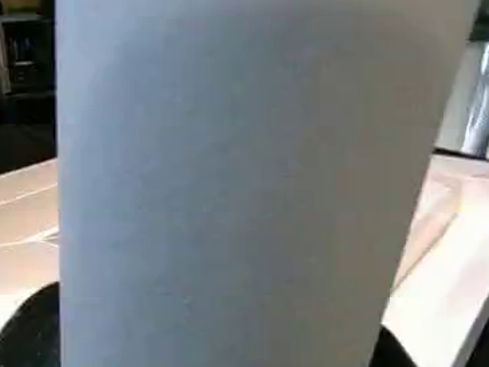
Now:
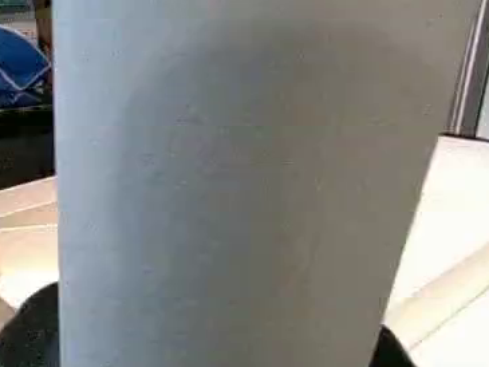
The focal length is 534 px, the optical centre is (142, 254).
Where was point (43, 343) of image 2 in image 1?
on the gripper
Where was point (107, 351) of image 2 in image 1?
moved
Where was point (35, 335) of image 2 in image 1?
on the gripper
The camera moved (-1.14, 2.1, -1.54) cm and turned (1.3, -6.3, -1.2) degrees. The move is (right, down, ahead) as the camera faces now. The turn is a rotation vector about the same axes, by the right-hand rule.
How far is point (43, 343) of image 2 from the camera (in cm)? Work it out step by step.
Same point in image 1: it moves with the camera, so can't triangulate
Depth by eye ≈ 7.3 cm
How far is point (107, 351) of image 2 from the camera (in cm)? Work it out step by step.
Same point in image 1: it moved, so can't triangulate
Depth by eye ≈ 6.0 cm
